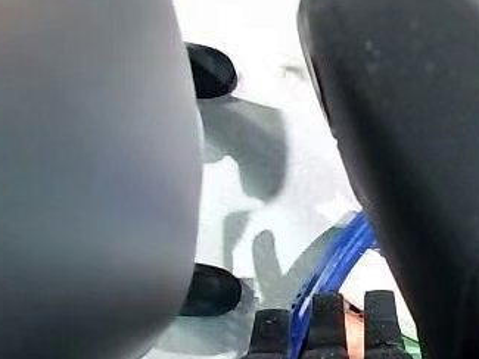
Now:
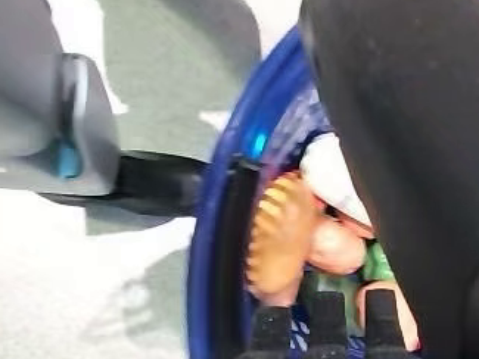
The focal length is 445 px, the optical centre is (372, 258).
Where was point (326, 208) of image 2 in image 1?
hidden
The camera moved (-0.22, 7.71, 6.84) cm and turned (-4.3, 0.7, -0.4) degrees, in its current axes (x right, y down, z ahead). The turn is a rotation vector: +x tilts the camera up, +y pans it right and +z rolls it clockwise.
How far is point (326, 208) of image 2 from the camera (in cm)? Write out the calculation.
Same point in image 1: hidden, so can't triangulate
Estimated depth: about 46.2 cm
